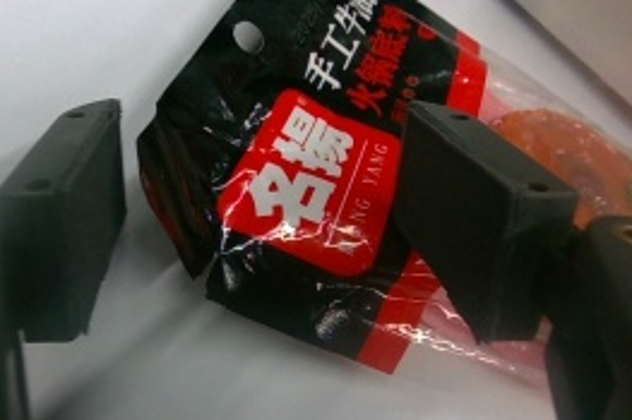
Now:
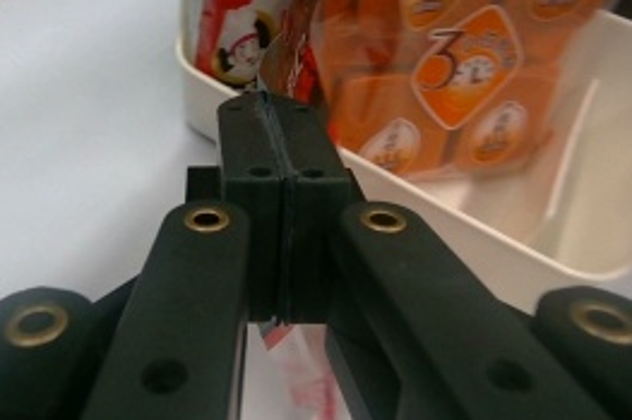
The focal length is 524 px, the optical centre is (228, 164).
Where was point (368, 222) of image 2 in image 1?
on the gripper
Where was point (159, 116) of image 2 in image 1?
out of view
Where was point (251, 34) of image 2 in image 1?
out of view
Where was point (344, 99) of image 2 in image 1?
out of view
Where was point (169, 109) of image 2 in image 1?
out of view
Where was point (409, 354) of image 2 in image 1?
on the gripper
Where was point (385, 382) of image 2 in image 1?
on the gripper
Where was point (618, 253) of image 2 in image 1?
out of view
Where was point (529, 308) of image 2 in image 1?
out of view
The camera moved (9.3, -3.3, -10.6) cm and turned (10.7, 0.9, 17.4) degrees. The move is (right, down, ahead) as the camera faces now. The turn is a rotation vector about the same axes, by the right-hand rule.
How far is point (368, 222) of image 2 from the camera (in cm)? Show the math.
Match in image 1: it moves with the camera, so can't triangulate
Estimated depth ≈ 7.8 cm
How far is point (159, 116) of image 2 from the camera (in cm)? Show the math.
Match in image 1: out of view, so can't triangulate
Estimated depth ≈ 31.1 cm
